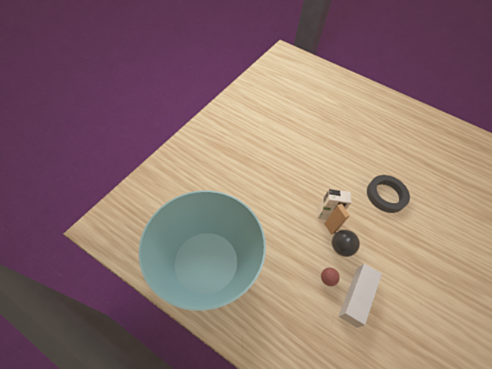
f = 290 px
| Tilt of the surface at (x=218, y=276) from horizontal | 0 deg |
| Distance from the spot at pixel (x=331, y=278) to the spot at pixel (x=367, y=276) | 82 millimetres |
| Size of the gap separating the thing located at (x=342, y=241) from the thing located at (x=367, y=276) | 29 millimetres |
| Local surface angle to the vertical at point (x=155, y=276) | 21 deg |
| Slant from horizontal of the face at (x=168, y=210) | 73 deg |
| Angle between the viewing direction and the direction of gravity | 33 deg |
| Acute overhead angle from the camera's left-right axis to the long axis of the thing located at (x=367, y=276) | 59 deg |
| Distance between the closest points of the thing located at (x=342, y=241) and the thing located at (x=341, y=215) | 7 millimetres |
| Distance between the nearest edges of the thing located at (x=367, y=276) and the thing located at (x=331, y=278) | 32 millimetres |
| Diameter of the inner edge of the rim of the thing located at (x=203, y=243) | 246 millimetres |
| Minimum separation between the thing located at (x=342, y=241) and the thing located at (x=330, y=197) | 41 millimetres |
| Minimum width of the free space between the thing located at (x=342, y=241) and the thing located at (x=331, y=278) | 39 millimetres |
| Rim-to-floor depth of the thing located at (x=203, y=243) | 119 millimetres |
